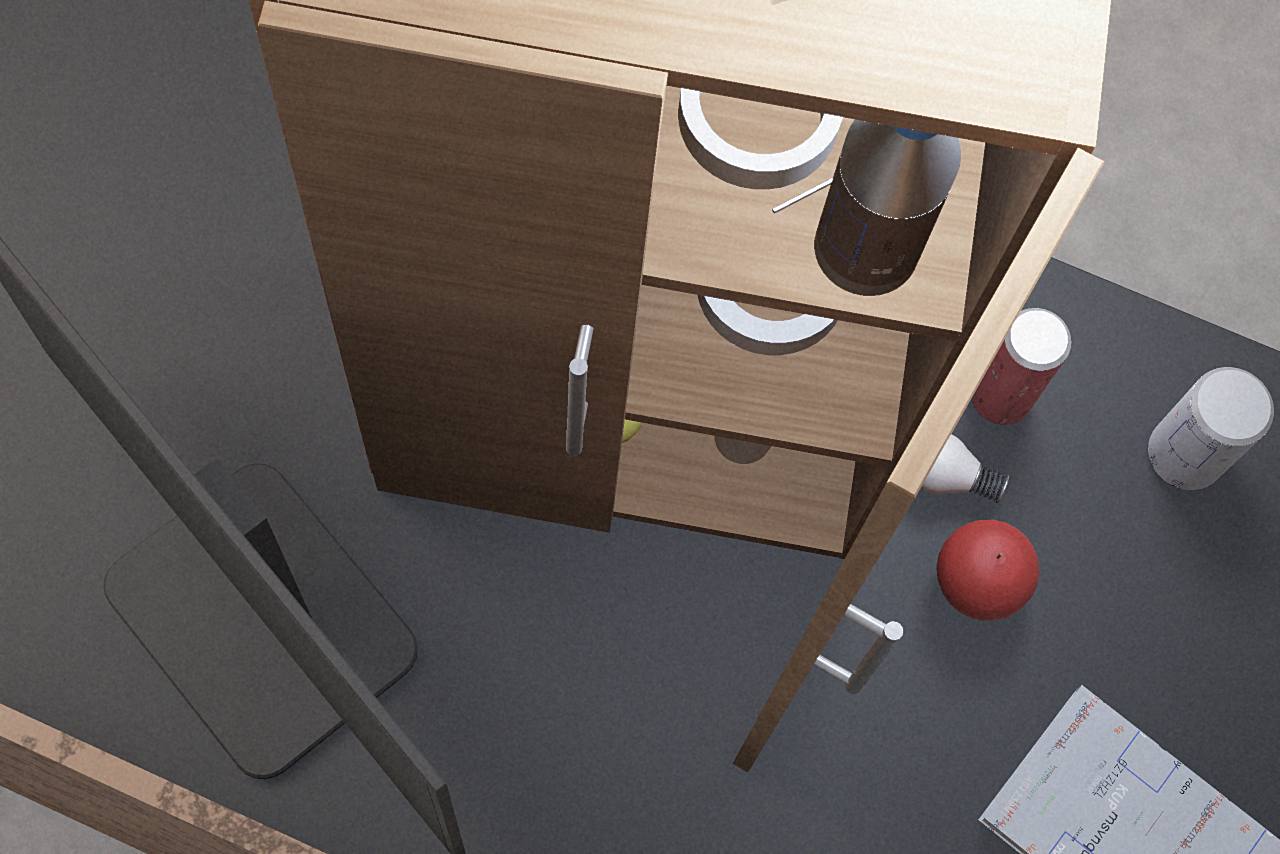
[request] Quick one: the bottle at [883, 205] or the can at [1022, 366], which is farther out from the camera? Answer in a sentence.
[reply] Of the can at [1022, 366] and the bottle at [883, 205], the camera is farther from the can.
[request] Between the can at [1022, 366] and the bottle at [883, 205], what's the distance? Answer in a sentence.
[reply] A straight line from the can at [1022, 366] to the bottle at [883, 205] would be 52 cm long.
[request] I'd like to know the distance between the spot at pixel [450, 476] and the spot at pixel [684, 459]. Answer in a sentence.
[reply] Taking depth into account, the spot at pixel [450, 476] and the spot at pixel [684, 459] are 20 cm apart.
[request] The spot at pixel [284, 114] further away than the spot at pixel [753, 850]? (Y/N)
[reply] N.
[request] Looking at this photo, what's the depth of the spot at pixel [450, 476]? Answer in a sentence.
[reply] Relative to the camera, the spot at pixel [450, 476] sits at a depth of 150 cm.
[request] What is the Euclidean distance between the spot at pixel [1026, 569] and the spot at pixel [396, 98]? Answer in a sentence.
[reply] The straight-line distance between the spot at pixel [1026, 569] and the spot at pixel [396, 98] is 76 cm.
